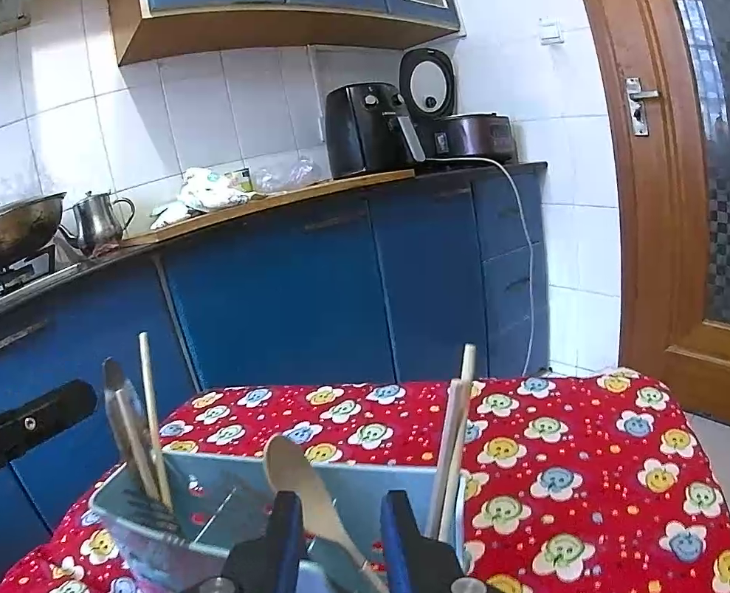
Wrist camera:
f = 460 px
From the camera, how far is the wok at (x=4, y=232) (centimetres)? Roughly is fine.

About 64 centimetres.

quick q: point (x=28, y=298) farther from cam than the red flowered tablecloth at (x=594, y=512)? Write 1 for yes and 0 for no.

1

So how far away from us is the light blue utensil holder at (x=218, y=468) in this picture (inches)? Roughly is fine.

About 9 inches.

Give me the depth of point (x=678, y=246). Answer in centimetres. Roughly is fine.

About 112 centimetres.

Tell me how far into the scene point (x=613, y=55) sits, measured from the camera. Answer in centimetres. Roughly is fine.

About 108 centimetres.

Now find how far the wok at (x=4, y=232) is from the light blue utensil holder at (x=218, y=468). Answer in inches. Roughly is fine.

About 29 inches.

